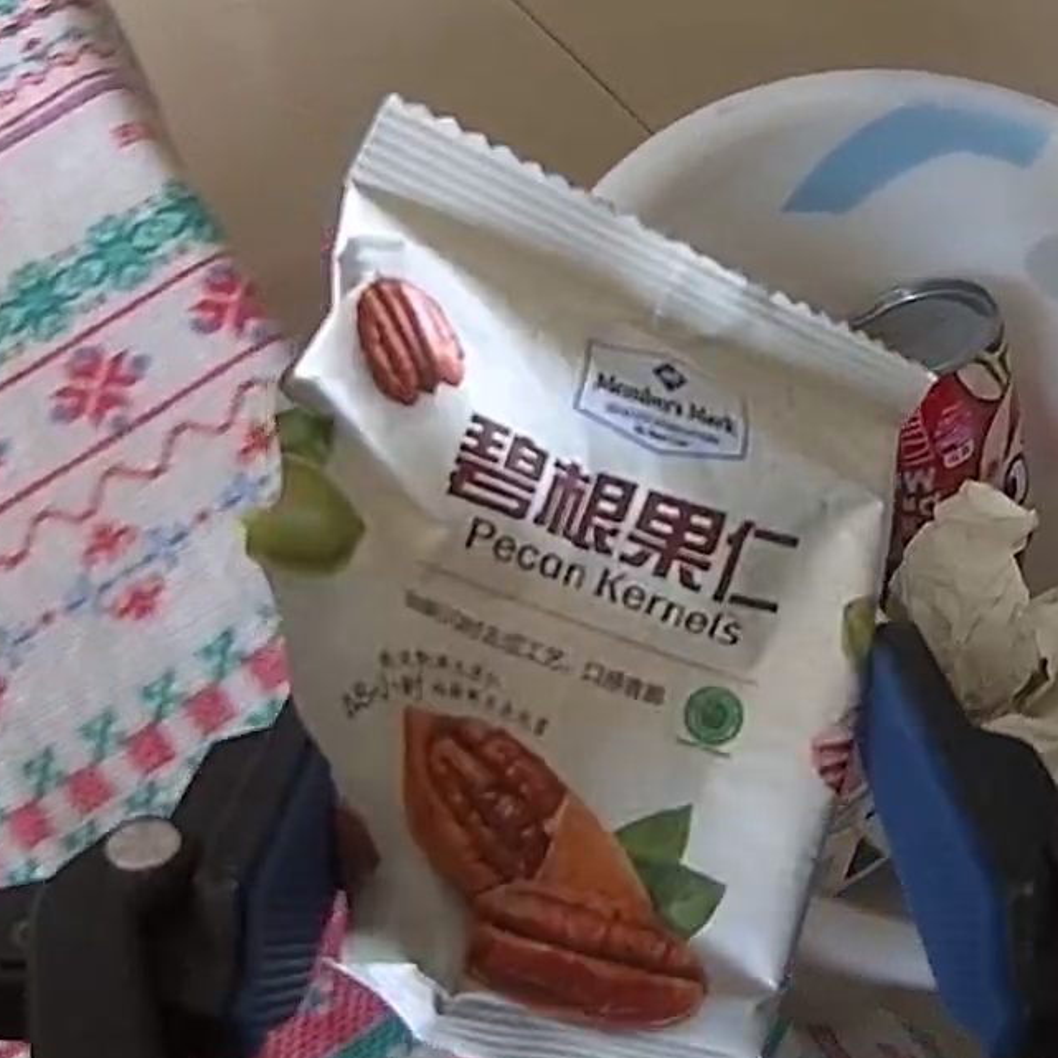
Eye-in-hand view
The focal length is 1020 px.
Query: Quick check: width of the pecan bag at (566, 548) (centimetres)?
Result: It measures about 6.8 cm.
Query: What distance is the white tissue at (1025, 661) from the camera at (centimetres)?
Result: Roughly 23.4 cm.
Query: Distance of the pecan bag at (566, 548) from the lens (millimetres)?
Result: The depth is 108 mm.
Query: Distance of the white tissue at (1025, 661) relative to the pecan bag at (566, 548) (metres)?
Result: About 0.172 m.
